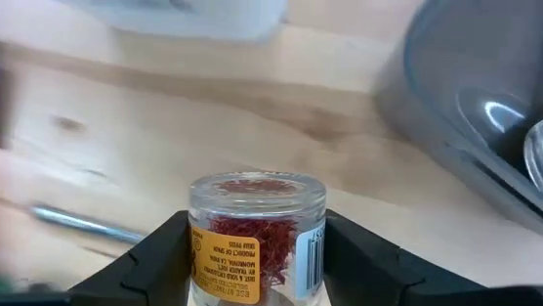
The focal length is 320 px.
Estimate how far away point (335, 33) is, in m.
0.184
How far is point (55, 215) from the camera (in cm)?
23.2
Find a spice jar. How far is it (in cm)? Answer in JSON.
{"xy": [256, 209], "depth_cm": 8.1}
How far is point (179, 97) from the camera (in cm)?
20.7
